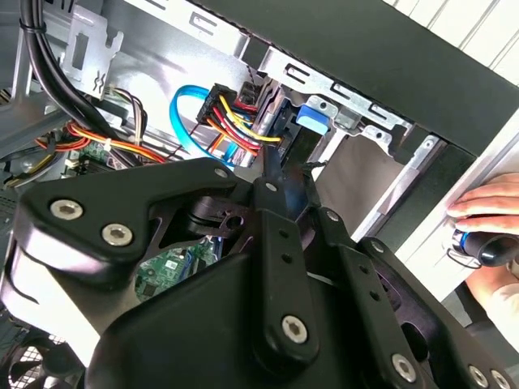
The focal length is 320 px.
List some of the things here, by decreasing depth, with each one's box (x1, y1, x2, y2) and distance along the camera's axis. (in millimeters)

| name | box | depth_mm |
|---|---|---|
| green circuit board | [135, 238, 217, 301] | 406 |
| black cooling fan | [0, 330, 84, 389] | 329 |
| green circuit board | [79, 142, 124, 170] | 328 |
| metal bracket | [62, 6, 123, 99] | 246 |
| metal bracket | [0, 31, 66, 158] | 228 |
| black cable bundle | [20, 0, 142, 167] | 189 |
| metal bracket | [359, 125, 392, 155] | 174 |
| metal bracket | [351, 135, 440, 242] | 174 |
| metal bracket | [332, 106, 362, 136] | 174 |
| blue flat cable | [169, 85, 234, 167] | 169 |
| blue plastic latch | [296, 105, 328, 135] | 166 |
| metal bracket | [281, 87, 339, 120] | 165 |
| metal bracket | [258, 47, 411, 130] | 147 |
| metal bracket | [126, 0, 250, 58] | 139 |

